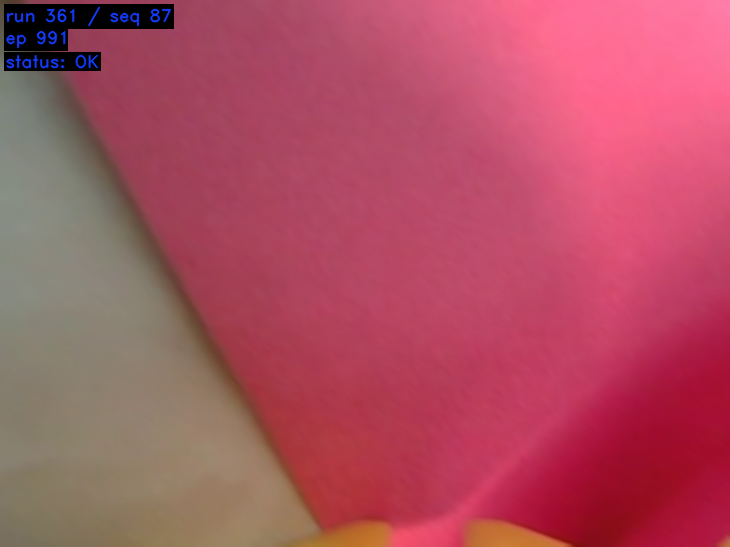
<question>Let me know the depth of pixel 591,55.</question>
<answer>7.1 cm</answer>
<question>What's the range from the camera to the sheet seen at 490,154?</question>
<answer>6.9 cm</answer>
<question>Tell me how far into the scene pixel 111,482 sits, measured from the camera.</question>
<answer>6.3 cm</answer>
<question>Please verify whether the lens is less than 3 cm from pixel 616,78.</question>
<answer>no</answer>
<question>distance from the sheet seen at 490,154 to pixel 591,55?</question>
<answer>1.4 cm</answer>
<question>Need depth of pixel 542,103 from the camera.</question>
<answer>7.0 cm</answer>
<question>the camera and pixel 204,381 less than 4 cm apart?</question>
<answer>no</answer>
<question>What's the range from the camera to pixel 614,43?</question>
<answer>7.2 cm</answer>
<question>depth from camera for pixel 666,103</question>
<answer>8.1 cm</answer>
